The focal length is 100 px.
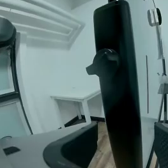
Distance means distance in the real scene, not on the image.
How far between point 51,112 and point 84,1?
2.372 m

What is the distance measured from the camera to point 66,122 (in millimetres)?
2110

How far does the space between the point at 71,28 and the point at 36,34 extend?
2.400ft

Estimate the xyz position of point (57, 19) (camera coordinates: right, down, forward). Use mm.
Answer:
(-518, -1065, 1541)

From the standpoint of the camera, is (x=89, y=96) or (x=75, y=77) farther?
(x=75, y=77)

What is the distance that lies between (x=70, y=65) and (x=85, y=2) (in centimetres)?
140.7

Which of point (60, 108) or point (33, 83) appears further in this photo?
point (60, 108)

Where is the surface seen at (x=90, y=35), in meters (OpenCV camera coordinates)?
(0.075, -0.913, 1.742)

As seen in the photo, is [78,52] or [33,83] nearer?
[33,83]

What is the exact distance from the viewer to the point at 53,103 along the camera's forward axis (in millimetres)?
1903

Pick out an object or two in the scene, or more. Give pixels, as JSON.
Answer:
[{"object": "stand", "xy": [122, 103]}, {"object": "clamp knob", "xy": [101, 63]}]

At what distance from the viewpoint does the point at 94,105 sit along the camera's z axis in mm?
1977

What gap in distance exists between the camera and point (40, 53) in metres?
1.730

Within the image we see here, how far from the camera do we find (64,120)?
6.863 feet

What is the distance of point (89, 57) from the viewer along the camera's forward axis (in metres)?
1.843

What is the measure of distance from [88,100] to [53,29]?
158.1cm

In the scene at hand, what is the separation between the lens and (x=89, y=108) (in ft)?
6.881

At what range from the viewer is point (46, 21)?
1611 millimetres
